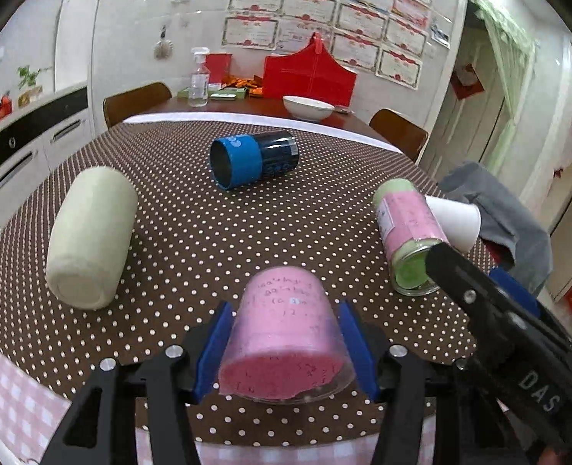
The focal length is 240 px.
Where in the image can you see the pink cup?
(286, 350)

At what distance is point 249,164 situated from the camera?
0.906 feet

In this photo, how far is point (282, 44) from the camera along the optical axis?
92.7 centimetres

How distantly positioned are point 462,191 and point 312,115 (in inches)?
20.87

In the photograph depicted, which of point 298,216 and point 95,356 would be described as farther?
point 298,216

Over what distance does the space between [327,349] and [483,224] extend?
71.3 cm

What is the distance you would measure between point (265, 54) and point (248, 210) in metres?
1.119

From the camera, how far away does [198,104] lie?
68.6 centimetres

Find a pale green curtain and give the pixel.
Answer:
(513, 65)

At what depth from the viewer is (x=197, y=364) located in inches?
2.60

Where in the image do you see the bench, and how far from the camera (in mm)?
(190, 234), 228 mm

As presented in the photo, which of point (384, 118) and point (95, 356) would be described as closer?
point (95, 356)

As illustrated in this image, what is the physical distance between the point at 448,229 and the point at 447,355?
172 mm

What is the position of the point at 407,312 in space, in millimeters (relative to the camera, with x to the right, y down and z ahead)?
(116, 75, 196)

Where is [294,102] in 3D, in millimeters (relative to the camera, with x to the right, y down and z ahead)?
(27, -393, 640)

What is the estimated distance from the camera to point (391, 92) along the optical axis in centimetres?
110.5

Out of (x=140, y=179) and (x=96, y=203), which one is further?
(x=140, y=179)

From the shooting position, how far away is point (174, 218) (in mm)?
243

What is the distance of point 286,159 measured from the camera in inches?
12.30

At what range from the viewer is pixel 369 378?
66 mm
